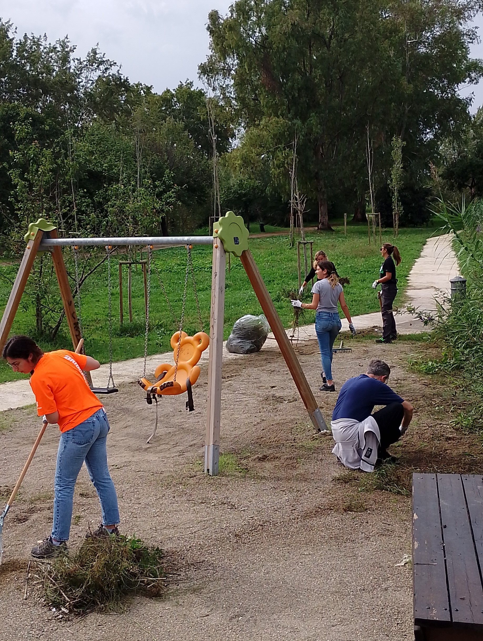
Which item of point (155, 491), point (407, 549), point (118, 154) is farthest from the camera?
point (118, 154)

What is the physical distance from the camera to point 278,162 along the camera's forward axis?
107 ft

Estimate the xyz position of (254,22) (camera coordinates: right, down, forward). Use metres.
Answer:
(0.66, -15.03, 33.41)

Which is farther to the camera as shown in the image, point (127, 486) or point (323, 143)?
point (323, 143)

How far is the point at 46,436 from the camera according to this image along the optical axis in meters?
6.78

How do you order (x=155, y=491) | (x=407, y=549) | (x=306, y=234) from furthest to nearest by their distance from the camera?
(x=306, y=234), (x=155, y=491), (x=407, y=549)

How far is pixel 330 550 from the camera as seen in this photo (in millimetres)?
4156

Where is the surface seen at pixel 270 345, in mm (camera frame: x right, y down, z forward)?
(488, 416, 11031)

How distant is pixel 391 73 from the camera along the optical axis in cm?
3441

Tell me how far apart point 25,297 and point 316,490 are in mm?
7862

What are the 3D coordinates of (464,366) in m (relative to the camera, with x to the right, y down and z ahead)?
(2.60, 0.54, 7.75)

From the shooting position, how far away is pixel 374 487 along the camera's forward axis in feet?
16.7

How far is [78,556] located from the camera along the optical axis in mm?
3686

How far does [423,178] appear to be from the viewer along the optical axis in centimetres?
3816

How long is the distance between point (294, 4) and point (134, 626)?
34861mm

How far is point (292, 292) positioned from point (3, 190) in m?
21.7

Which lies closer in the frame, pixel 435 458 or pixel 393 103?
pixel 435 458

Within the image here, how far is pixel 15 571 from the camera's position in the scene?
3.94m

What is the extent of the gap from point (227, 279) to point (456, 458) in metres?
13.3

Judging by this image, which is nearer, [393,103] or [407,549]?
[407,549]

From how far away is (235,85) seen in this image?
1367 inches

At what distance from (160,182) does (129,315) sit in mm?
3412

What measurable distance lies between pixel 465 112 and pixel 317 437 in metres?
36.5
